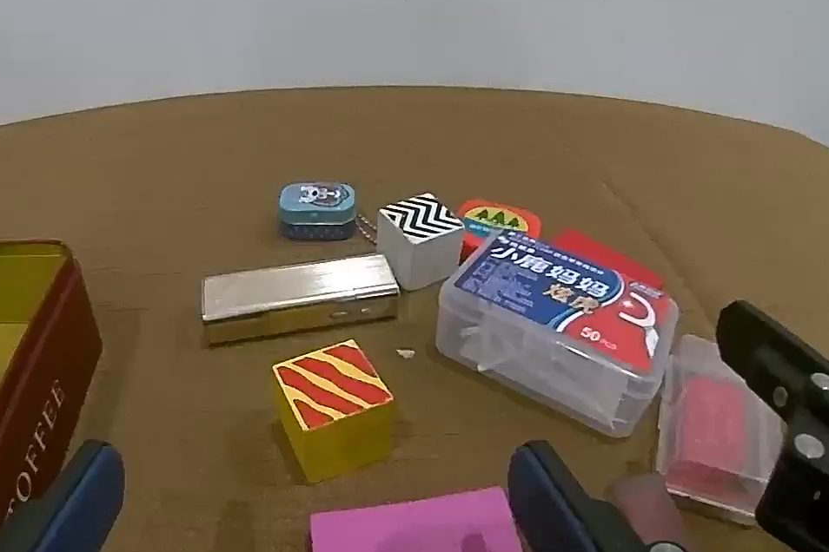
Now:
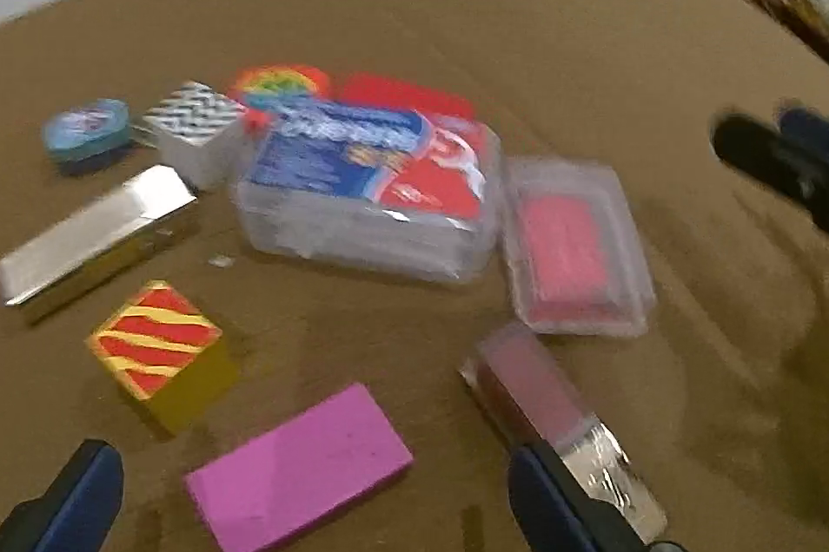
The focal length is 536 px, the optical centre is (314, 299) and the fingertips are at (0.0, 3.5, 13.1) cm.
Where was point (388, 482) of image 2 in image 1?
out of view
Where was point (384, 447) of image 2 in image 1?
[503, 549]
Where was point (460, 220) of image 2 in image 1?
[630, 371]
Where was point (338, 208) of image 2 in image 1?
[526, 330]
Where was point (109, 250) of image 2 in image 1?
[308, 305]
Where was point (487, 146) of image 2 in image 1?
[668, 316]
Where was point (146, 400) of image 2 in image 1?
[302, 435]
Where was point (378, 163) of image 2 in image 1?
[570, 302]
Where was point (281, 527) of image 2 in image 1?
out of view
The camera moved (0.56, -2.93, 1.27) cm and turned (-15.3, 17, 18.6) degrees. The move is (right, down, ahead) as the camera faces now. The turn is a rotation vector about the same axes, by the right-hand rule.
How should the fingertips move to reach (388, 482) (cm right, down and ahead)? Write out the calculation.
Match in image 1: out of view, so can't triangulate
Depth by eye ≈ 18.4 cm
Right of the camera ≈ 2.7 cm
Down from the camera ≈ 6.6 cm
From the fingertips = (right, down, depth) - fingertips = (2.7, 6.6, 18.4) - (0.0, 3.5, 13.1) = (2.7, 3.1, 5.3) cm
If I closed now, would that point be between the fingertips? no
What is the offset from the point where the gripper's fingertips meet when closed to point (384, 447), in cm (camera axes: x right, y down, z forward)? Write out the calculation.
Match in image 1: (503, 549)
Lens distortion: too large to triangulate
Depth by eye ≈ 17.9 cm
Right of the camera ≈ 2.4 cm
Down from the camera ≈ 5.1 cm
From the fingertips = (right, down, depth) - fingertips = (2.4, 5.1, 17.9) - (0.0, 3.5, 13.1) = (2.4, 1.6, 4.8) cm
If I closed now, would that point be between the fingertips? no
